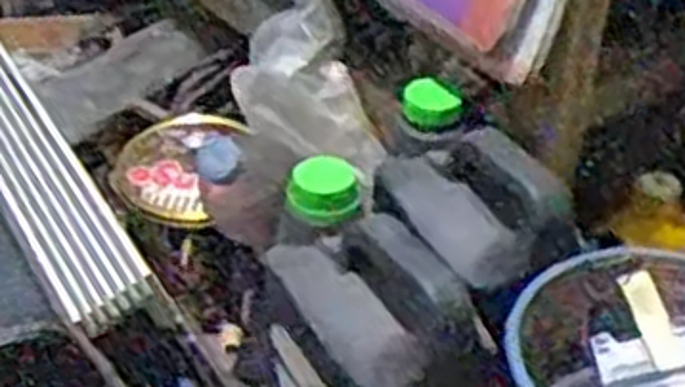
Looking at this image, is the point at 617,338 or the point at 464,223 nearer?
the point at 617,338

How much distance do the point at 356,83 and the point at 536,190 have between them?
215mm

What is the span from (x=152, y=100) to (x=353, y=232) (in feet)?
1.55

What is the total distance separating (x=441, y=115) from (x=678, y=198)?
22.4 centimetres

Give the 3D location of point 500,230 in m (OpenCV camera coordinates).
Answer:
(0.128, 0.031, 1.066)

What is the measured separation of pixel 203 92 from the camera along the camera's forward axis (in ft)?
4.48

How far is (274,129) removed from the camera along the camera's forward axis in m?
1.18

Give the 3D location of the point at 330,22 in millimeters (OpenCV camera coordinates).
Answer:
(-12, -155, 1171)

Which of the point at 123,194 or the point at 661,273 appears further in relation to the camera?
the point at 123,194

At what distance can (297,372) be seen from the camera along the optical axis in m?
0.97

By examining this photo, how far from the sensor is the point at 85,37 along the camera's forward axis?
1.55m

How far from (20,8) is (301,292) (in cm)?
97.3

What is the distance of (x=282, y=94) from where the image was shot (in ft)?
3.80

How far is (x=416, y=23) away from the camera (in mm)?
1068

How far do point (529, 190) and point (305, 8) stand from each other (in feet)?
0.92

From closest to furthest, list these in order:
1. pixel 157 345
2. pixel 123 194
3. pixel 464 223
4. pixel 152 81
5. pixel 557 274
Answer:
pixel 157 345, pixel 557 274, pixel 464 223, pixel 123 194, pixel 152 81

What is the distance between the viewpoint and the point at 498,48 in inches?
38.27

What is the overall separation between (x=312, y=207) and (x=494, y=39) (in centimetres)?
18.3

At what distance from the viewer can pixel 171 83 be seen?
1.42m

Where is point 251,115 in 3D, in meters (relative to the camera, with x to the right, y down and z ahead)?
(-0.083, -0.071, 1.172)

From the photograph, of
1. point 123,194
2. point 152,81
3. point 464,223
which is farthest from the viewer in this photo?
point 152,81

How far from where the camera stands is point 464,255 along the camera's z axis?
1.08m

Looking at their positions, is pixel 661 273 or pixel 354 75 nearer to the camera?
pixel 661 273
